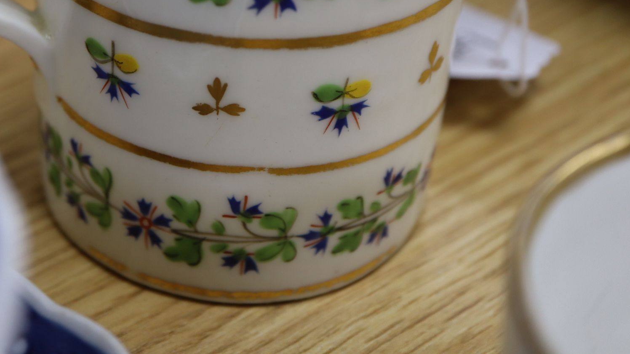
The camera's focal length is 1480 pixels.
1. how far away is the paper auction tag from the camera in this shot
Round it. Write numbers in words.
Thirty-four centimetres
